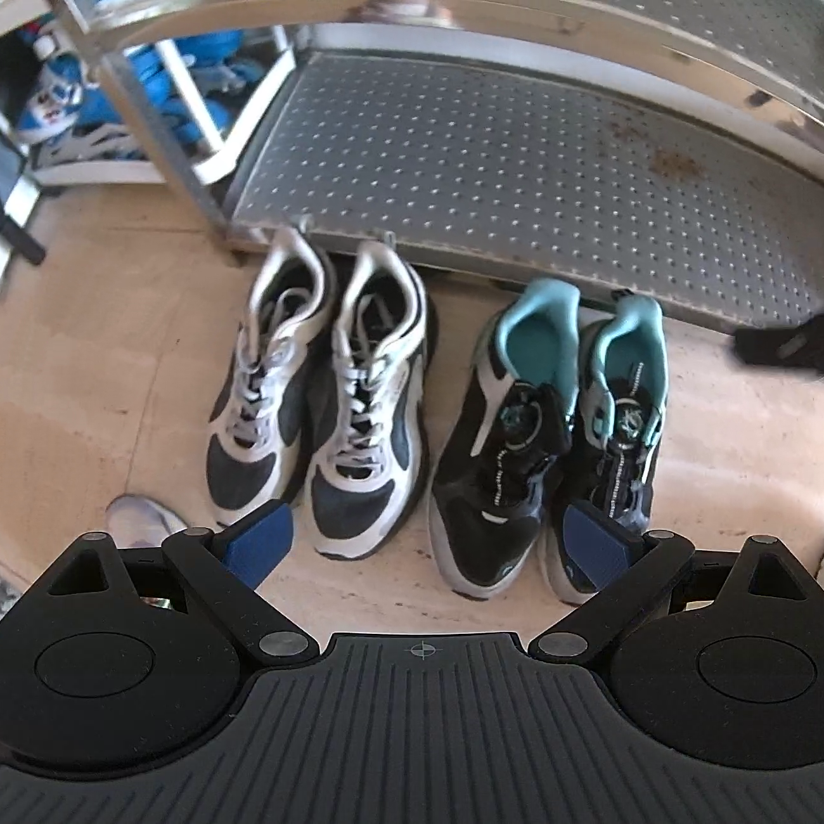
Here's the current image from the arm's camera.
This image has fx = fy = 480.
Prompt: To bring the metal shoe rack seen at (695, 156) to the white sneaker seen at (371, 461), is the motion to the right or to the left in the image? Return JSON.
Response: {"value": "left"}

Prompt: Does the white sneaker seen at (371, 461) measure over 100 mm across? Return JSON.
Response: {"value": false}

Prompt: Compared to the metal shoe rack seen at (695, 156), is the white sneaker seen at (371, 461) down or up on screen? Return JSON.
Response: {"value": "down"}

